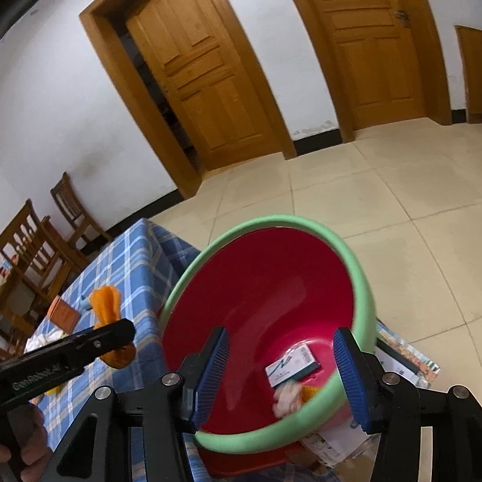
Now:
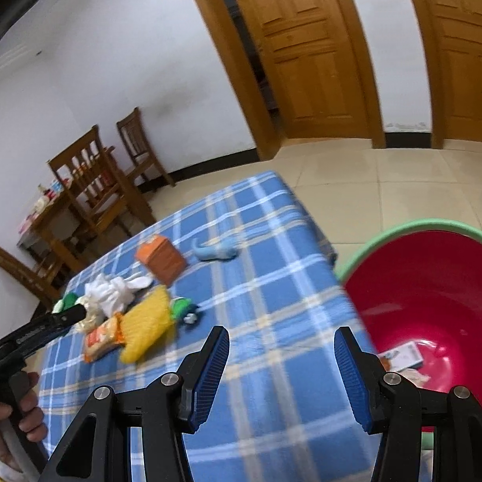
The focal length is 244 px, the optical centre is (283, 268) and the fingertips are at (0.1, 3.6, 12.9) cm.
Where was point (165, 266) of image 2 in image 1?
[63, 320]
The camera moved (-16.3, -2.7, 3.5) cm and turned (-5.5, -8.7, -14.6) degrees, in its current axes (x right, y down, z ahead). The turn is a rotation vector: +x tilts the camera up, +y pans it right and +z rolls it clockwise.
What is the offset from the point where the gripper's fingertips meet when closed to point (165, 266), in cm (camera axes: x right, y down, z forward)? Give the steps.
Same point in image 1: (63, 320)
Lens distortion: too large to triangulate
Depth by eye ~ 27.7 cm
Right of the camera ~ -14.7 cm
Down from the camera ~ -0.2 cm
From the fingertips = (right, down, depth) - fingertips = (-14.7, -0.2, 27.7) - (0.1, 3.6, 12.9) = (-14.8, -3.8, 14.8) cm
Between the fingers? no
